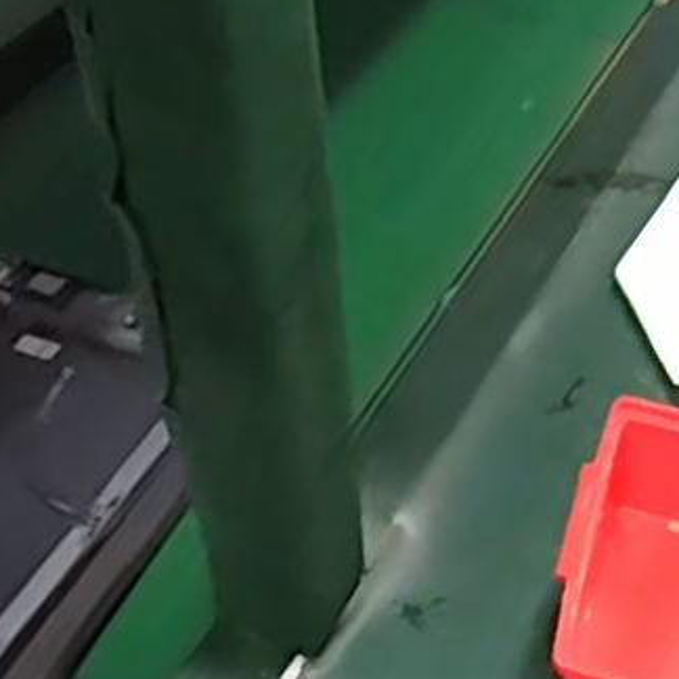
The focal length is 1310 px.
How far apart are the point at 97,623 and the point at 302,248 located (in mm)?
210

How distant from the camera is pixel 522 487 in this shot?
1.850 ft

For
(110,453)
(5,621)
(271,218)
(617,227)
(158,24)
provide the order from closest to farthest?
1. (158,24)
2. (271,218)
3. (5,621)
4. (110,453)
5. (617,227)

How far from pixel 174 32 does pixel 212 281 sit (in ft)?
0.276

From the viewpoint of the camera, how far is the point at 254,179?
343 millimetres

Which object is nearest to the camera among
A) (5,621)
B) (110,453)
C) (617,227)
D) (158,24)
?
(158,24)

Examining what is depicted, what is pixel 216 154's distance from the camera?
0.336 meters

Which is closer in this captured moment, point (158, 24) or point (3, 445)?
point (158, 24)

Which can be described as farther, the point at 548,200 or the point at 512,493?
the point at 548,200

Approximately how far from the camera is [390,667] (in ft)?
1.679

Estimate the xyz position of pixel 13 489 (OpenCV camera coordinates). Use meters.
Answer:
(-0.133, 0.060, 0.557)

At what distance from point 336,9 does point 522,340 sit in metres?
0.730

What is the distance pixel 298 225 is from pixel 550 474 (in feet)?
0.800

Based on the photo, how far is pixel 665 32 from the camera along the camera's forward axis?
2.700 ft

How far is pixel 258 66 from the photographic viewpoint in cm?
32.2

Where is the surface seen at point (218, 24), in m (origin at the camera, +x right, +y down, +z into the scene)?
(-0.028, -0.074, 0.305)

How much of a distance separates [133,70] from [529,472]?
1.004ft

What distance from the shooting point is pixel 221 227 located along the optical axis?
355 millimetres

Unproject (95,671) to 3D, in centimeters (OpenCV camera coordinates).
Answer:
(-9.4, 12.8, 53.2)

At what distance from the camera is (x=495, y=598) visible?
1.740 feet

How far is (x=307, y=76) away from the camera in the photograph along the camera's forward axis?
1.144ft

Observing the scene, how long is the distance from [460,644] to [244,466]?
136mm
